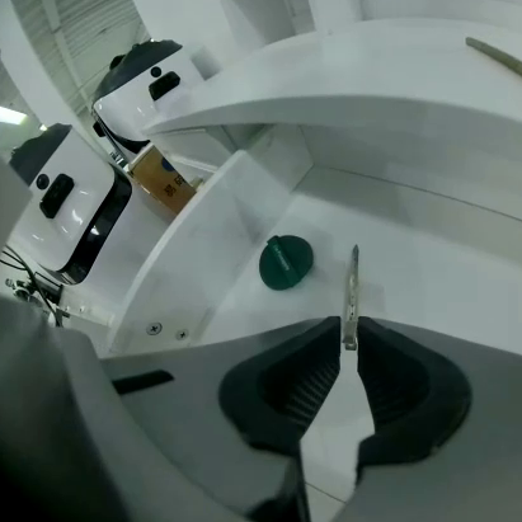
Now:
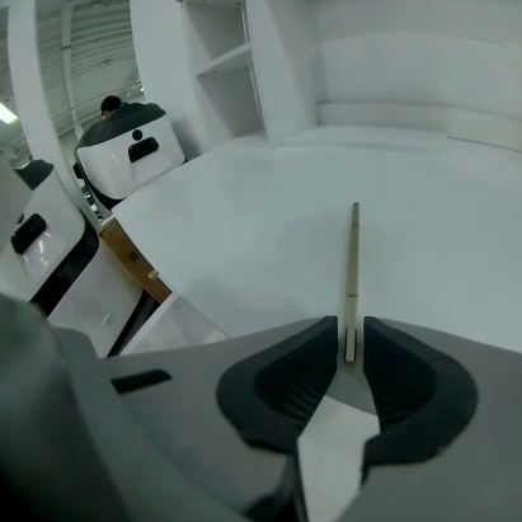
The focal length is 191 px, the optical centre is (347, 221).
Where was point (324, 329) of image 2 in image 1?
on the gripper
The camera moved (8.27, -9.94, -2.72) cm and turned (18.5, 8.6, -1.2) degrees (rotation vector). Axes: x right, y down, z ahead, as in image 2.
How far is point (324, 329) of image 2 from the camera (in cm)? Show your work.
In image 1: it moves with the camera, so can't triangulate
Depth ≈ 9.2 cm
